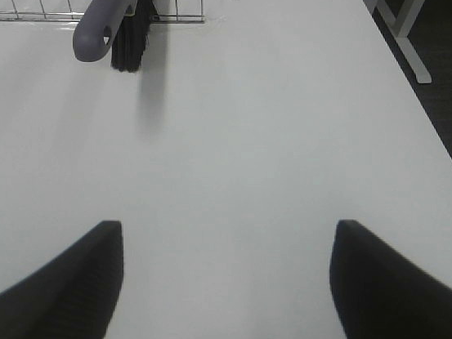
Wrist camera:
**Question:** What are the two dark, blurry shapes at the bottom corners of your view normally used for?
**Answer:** They look like gripper fingers, which are used for grasping and holding objects.

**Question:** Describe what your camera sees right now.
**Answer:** A mostly bare, pale, slightly glossy surface fills the view, with a dark object with a rounded greyish-purple end and some wire mesh at the top left, a metal frame at the top right, and two blurry dark gripper fingers at the bottom.

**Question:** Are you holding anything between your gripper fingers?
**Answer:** No, there is nothing between them but a view of the bare pale surface.

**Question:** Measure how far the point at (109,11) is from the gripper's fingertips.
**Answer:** Approximately 270 mm.

